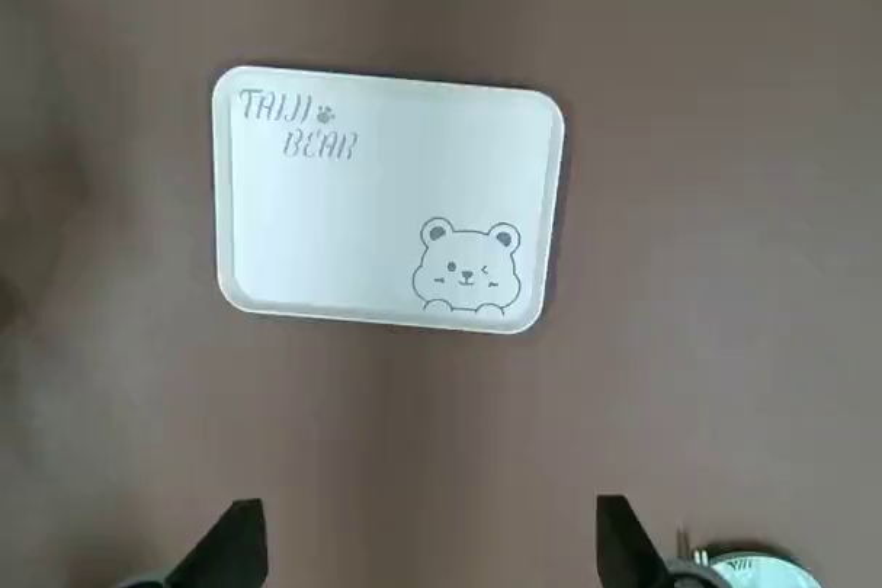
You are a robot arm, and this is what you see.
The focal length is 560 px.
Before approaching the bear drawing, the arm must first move 0.007 m to the right and 0.039 m up.
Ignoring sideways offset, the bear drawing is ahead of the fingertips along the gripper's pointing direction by 0.387 m.
